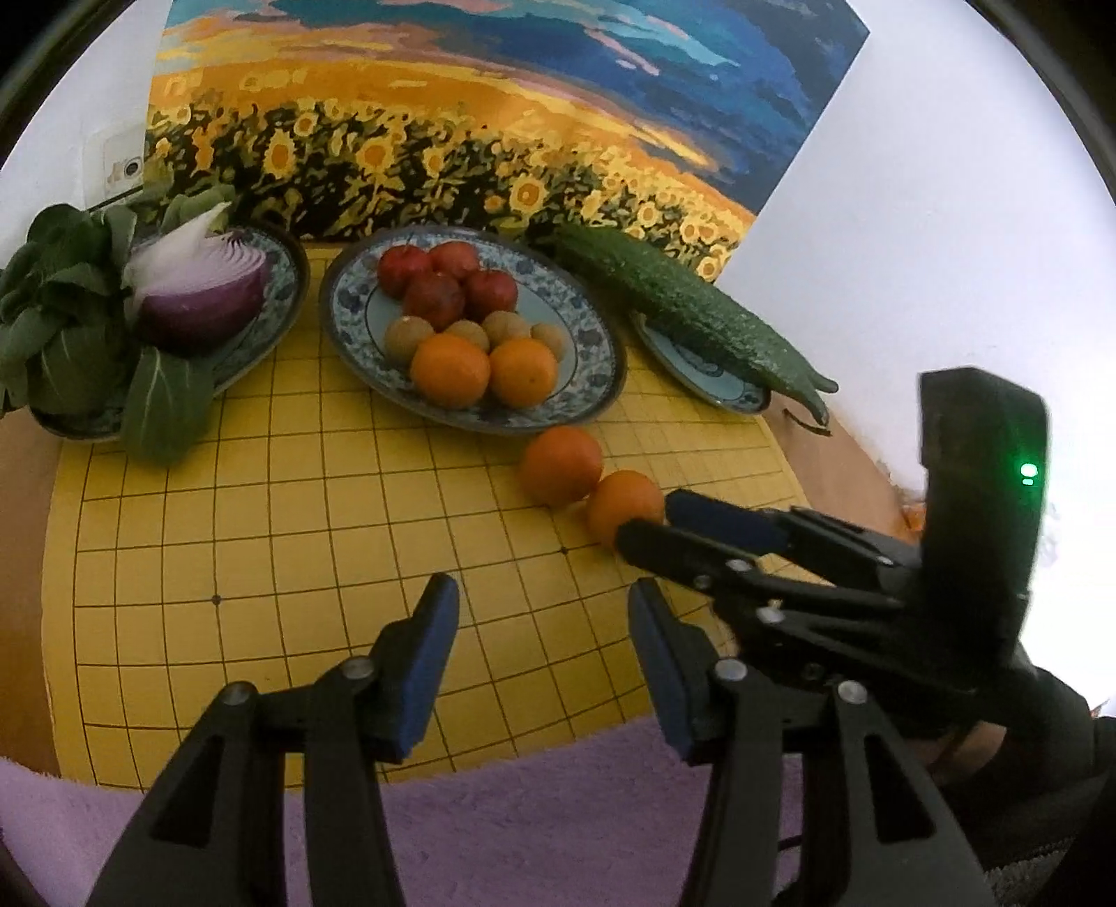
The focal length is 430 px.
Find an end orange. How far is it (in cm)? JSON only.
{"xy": [626, 495], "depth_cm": 17.3}
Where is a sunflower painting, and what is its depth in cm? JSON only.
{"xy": [660, 121], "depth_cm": 22.2}
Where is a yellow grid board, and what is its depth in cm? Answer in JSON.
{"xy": [261, 561], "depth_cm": 12.9}
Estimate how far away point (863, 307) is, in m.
0.337
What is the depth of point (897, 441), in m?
0.406
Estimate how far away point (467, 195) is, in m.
0.245
